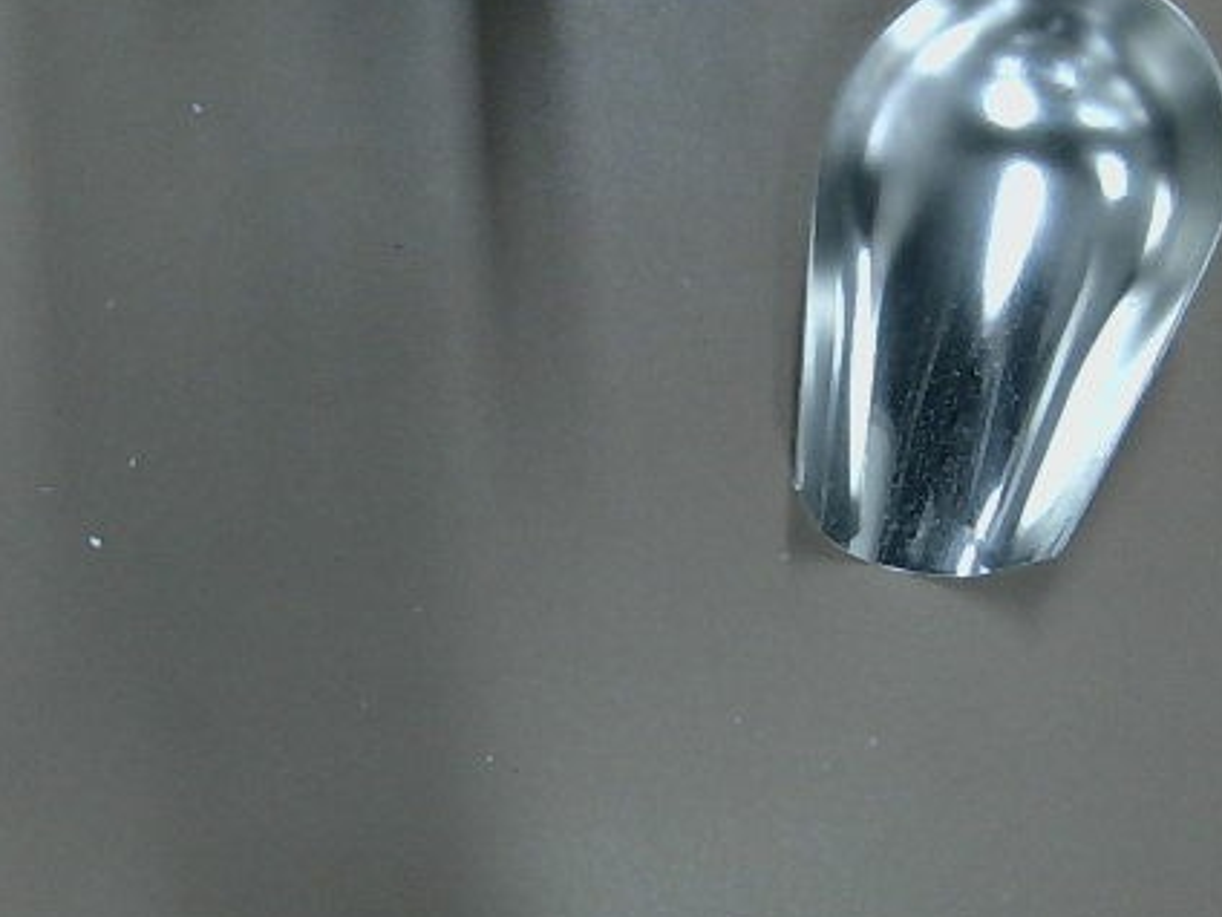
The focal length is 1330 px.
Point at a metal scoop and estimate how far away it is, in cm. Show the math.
Pixel: (1027, 177)
Edges: (821, 183), (1205, 260)
Size in the image = sqrt((1205 - 821)^2 + (260 - 183)^2) = 392 px
Actual size: about 9.4 cm
Distance = focal length * actual size / size in the image = 1330 * 9.4 / 392 = 31.9 cm
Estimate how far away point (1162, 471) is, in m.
0.348
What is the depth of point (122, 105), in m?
0.352
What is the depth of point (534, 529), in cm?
35.1
